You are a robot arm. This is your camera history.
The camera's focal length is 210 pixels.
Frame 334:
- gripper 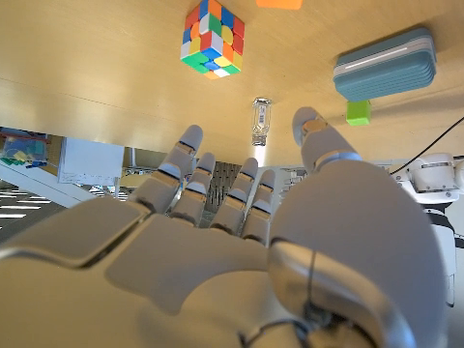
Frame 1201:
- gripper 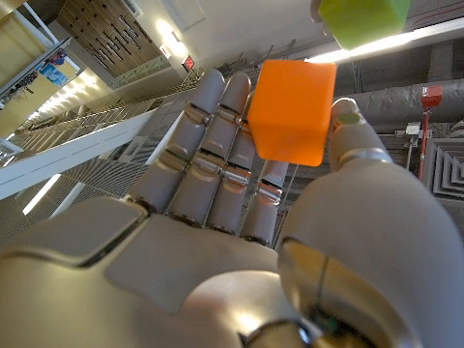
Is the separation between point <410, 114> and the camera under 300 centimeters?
yes
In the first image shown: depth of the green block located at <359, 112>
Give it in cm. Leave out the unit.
42
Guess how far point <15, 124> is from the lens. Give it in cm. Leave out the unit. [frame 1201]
412
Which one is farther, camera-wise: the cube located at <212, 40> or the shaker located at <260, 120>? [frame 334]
shaker
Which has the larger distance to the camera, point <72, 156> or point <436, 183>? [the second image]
point <72, 156>
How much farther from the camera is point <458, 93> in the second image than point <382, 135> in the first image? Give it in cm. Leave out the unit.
109
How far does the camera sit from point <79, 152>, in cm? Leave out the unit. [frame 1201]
438
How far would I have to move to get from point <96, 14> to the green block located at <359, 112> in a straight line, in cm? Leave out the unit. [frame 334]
47
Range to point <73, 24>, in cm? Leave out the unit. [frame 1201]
670
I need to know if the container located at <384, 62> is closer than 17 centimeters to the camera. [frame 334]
no
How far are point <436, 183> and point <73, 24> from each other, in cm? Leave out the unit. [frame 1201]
884
